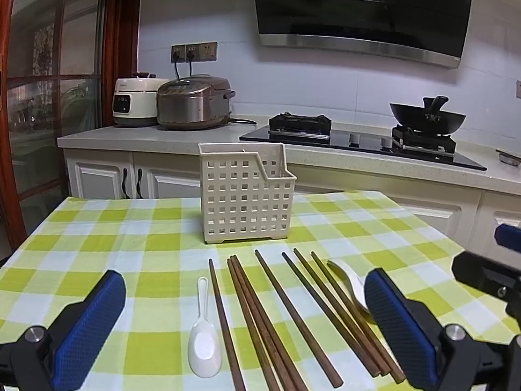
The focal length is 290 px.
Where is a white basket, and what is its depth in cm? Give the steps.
Position in the image: (247, 182)
Edge pixels: (201, 193), (293, 190)
Span in pixels = sqrt((293 - 201)^2 + (193 - 190)^2) = 92 px
True span: about 14.3 cm
Depth = focal length * true span / span in pixels = 290 * 14.3 / 92 = 45.1 cm
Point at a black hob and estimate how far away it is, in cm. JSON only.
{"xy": [372, 146], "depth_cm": 81.8}
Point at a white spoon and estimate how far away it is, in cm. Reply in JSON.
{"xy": [205, 359], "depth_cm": 22.7}
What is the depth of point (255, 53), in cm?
126.2
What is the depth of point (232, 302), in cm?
32.7
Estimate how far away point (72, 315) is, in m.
0.078
